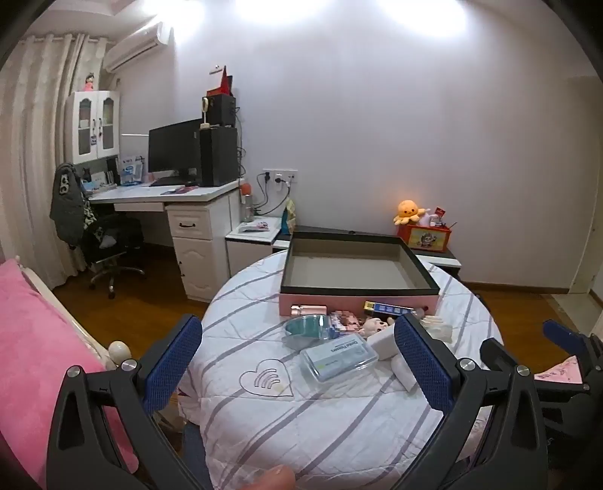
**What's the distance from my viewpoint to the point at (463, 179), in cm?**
Looks like 127.9 cm.

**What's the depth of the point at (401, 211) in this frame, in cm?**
It's about 134.1 cm away.

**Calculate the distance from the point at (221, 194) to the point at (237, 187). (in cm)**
About 19.2 cm, straight-line.

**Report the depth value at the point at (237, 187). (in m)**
The point at (237, 187) sits about 1.465 m away.

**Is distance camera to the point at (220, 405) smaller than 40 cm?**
yep

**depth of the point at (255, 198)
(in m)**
1.630 m from the camera.

